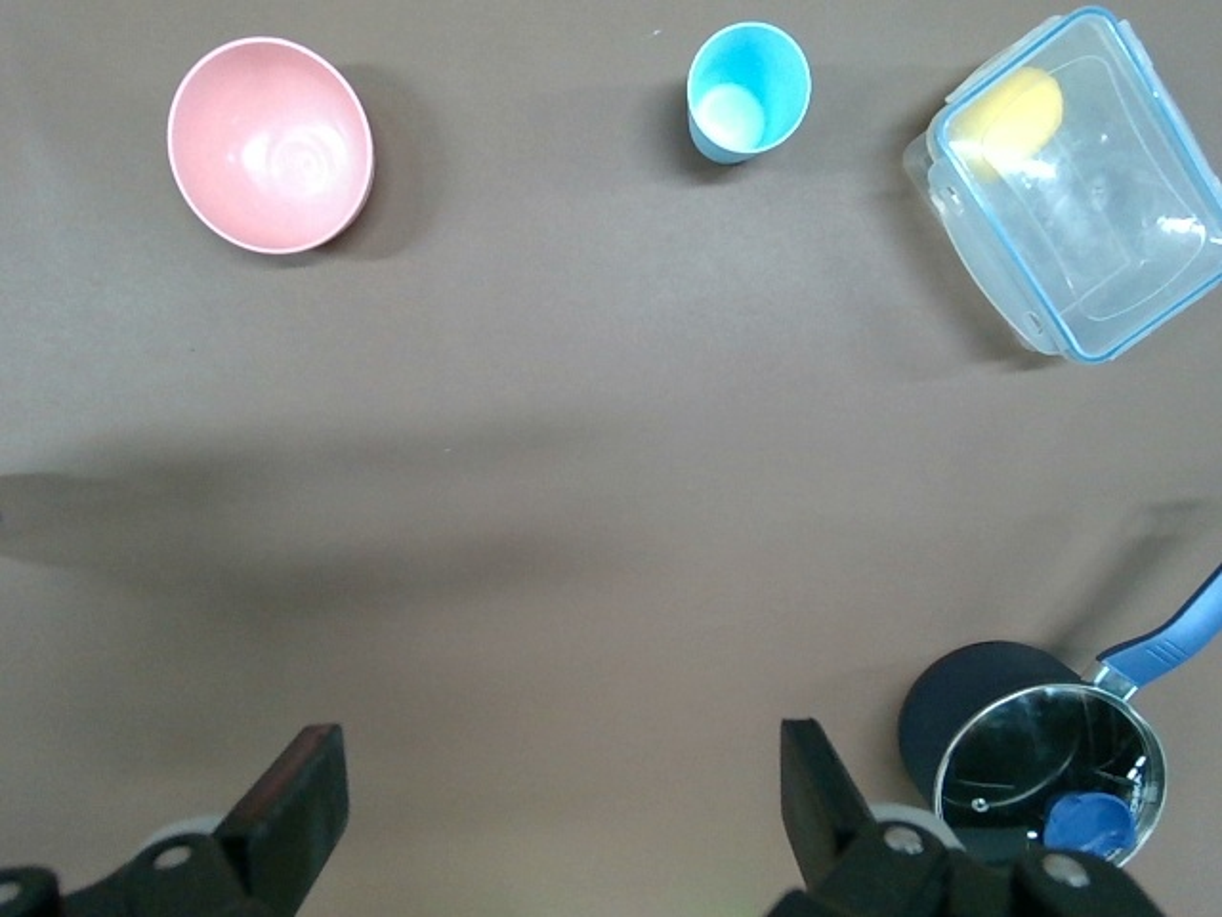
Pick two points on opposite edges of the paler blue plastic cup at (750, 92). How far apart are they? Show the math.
Physical size ≈ 8.1 cm
Opposite edges: (688, 92), (810, 92)
Size in the image = 810 - 688 = 122 px
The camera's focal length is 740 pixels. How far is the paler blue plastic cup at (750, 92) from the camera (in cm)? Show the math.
Depth = focal length · physical size / size in the image = 740 · 8.1 / 122 = 49.1 cm
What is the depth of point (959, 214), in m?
0.481
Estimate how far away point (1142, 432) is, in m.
0.572
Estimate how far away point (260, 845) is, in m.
0.115
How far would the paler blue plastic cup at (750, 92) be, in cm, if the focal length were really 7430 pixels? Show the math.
Depth = focal length · physical size / size in the image = 7430 · 8.1 / 122 = 493.3 cm
